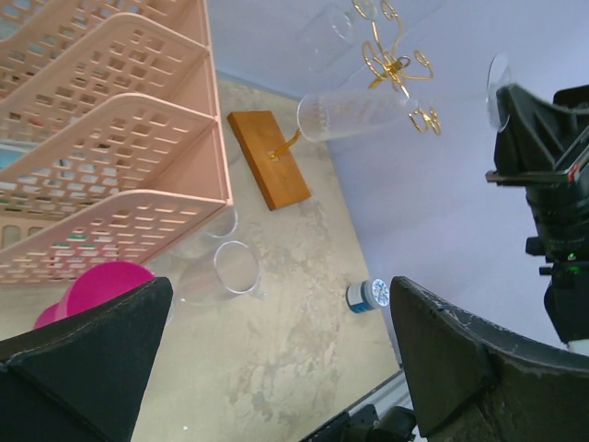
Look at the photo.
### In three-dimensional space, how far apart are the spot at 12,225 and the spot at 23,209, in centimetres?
3 centimetres

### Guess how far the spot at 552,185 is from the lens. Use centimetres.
31 centimetres

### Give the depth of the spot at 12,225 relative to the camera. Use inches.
16 inches

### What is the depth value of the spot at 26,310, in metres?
0.39 metres

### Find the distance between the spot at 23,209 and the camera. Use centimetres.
40 centimetres

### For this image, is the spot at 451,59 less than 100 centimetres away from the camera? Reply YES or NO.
YES

